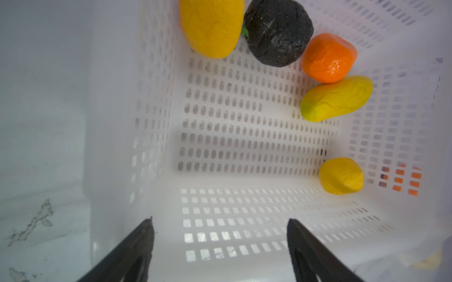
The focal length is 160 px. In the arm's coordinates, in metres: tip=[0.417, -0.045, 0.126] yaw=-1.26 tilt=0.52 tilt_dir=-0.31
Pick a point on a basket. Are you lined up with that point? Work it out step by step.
Basket: at (206, 155)
Going straight down, the gripper lands at: (194, 181)
Gap right in the image ≈ 0.017 m
Gap up in the image ≈ 0.027 m
Image right, in the arm's axes = (cos(yaw), sin(yaw)) = (cos(-1.26), sin(-1.26)) = (0.306, -0.952)
Image up, in the arm's axes = (-sin(yaw), cos(yaw)) = (0.952, 0.306)
Move = gap right × image right + gap up × image up = 0.017 × (0.306, -0.952) + 0.027 × (0.952, 0.306) = (0.031, -0.008) m
Goal = tip + move = (0.417, -0.045) + (0.031, -0.008) = (0.448, -0.053) m
Length of the move = √(0.031² + (-0.008)²) = 0.032 m
Lined up (within 0.02 m)? 0.032 ≥ 0.02, so no
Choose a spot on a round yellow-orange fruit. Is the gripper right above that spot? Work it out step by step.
Round yellow-orange fruit: at (211, 20)
Going straight down, the gripper lands at: (194, 181)
Gap right in the image ≈ 0.010 m
Gap up in the image ≈ 0.145 m
Image right, in the arm's axes = (cos(yaw), sin(yaw)) = (cos(-1.26), sin(-1.26)) = (0.306, -0.952)
Image up, in the arm's axes = (-sin(yaw), cos(yaw)) = (0.952, 0.306)
Move = gap right × image right + gap up × image up = 0.010 × (0.306, -0.952) + 0.145 × (0.952, 0.306) = (0.141, 0.035) m
Goal = tip + move = (0.417, -0.045) + (0.141, 0.035) = (0.558, -0.010) m
Length of the move = √(0.141² + 0.035²) = 0.145 m
Lined up (within 0.02 m)? 0.145 ≥ 0.02, so no
